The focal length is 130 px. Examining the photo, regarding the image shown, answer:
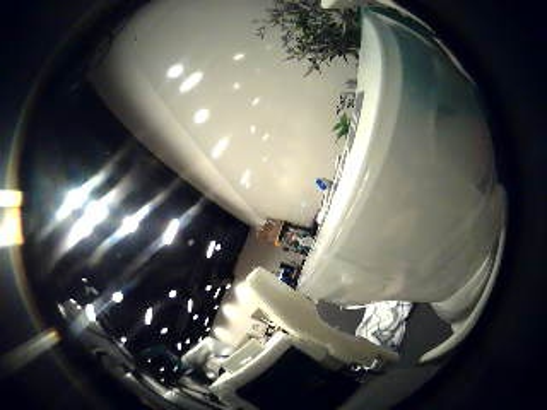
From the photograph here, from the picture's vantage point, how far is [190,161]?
2.08 meters

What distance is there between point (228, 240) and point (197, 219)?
188.3 cm

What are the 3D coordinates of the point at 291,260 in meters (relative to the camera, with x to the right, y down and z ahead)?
(0.833, 2.472, 5.234)

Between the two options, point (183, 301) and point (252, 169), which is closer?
point (252, 169)

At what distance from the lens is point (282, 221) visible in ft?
8.63

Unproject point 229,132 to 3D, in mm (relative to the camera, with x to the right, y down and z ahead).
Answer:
(-323, -540, 913)

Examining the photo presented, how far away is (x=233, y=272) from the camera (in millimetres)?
5760

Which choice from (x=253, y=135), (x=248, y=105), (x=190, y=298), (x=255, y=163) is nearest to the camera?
(x=248, y=105)

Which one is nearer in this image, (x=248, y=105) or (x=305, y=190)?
(x=248, y=105)

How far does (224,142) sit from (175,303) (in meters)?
5.29

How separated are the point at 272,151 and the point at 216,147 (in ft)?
1.88

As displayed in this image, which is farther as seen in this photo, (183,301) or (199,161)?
(183,301)

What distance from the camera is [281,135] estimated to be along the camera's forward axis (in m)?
0.81

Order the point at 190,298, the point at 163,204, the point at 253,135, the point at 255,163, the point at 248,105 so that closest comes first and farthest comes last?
the point at 248,105
the point at 253,135
the point at 255,163
the point at 163,204
the point at 190,298

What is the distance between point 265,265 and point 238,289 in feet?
5.89

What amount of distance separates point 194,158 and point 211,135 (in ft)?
3.99

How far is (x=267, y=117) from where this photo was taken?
2.298 ft

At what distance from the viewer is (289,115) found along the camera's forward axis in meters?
0.64

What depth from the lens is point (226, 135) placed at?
0.96 m

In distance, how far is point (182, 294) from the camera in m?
3.31

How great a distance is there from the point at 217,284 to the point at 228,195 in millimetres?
4490

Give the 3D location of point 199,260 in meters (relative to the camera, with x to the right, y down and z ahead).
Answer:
(-2.553, 2.058, 4.007)

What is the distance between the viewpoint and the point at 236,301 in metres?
5.00
